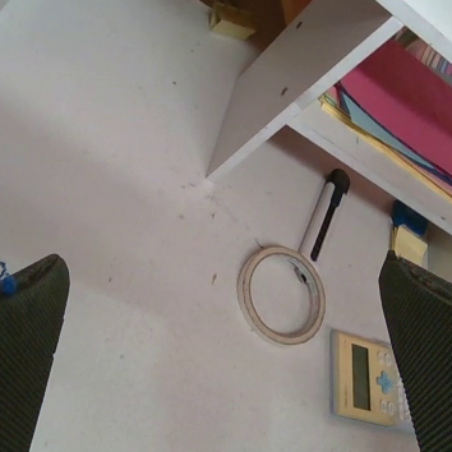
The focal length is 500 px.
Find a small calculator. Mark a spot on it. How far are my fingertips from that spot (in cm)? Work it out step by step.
Where the fingertips would meet: at (222, 265), depth ≈ 14.9 cm
Small calculator: at (369, 391), depth ≈ 47.6 cm
Forward = object depth − fingertip depth = 47.6 − 14.9 = 32.7 cm
Right of the fingertips ≈ 13.6 cm
Down from the fingertips ≈ 15.9 cm
Distance = √(forward² + right² + down²) = √(32.7² + 13.6² + 15.9²) = 38.8 cm
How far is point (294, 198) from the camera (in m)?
0.550
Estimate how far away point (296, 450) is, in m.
0.425
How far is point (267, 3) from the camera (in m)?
0.680
